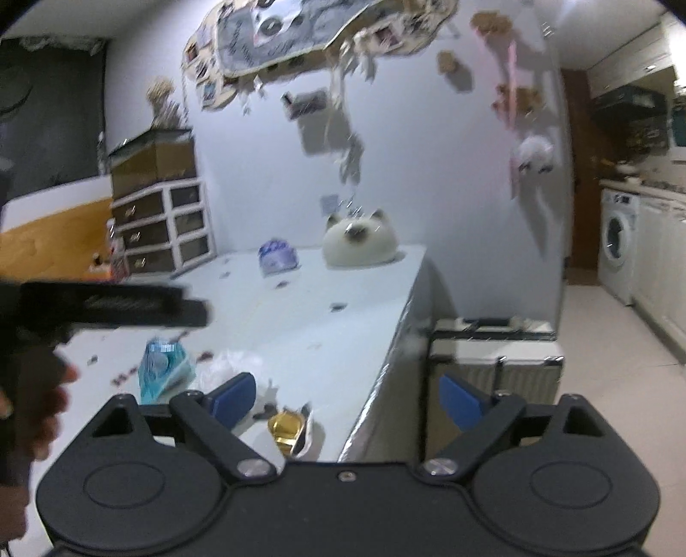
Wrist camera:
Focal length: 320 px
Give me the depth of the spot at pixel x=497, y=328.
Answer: 78.1 centimetres
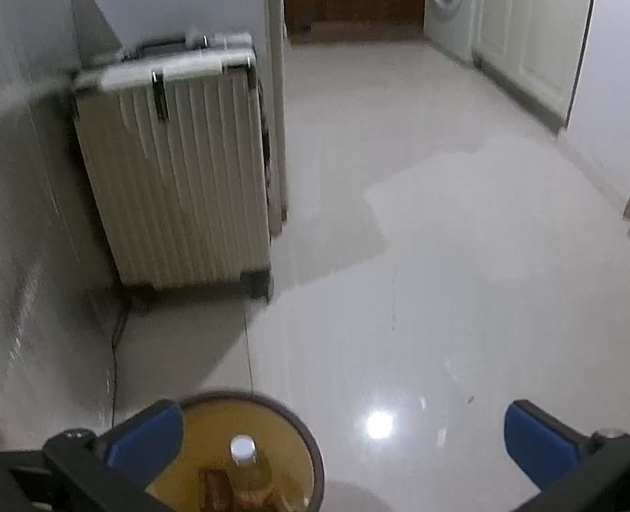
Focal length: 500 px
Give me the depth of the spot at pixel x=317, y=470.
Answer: 53.4 centimetres
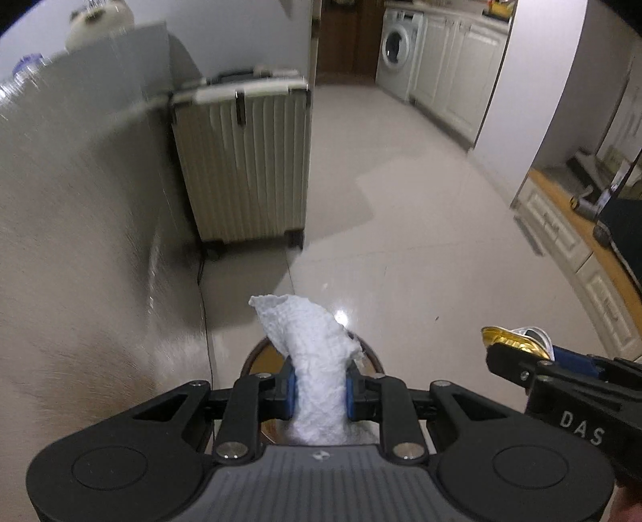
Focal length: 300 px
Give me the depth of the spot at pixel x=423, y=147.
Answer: 154.4 centimetres
